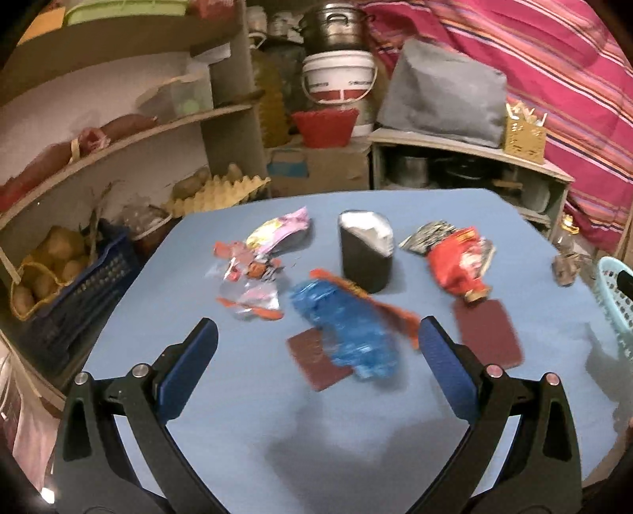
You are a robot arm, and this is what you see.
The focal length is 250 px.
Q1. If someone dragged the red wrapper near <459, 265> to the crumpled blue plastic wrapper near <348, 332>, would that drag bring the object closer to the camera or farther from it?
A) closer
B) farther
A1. A) closer

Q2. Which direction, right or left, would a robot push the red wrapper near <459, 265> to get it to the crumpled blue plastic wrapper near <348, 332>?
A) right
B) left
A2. B) left

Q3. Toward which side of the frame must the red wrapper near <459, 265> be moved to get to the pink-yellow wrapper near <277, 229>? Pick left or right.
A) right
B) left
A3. B) left

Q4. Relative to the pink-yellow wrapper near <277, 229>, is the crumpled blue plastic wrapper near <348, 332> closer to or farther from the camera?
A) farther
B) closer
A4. B) closer

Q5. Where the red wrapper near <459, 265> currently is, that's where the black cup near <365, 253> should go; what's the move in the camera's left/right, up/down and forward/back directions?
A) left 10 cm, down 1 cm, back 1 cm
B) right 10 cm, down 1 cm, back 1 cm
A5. B) right 10 cm, down 1 cm, back 1 cm

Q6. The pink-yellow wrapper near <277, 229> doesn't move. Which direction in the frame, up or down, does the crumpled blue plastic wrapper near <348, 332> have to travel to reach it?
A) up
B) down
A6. A) up

